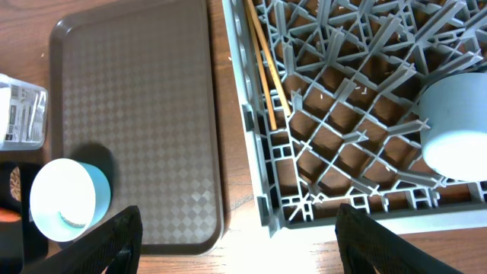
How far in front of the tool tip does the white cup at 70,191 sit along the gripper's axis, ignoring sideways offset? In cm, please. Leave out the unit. 25.0
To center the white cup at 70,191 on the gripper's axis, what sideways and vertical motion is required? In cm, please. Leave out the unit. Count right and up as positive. -27.9, -17.6
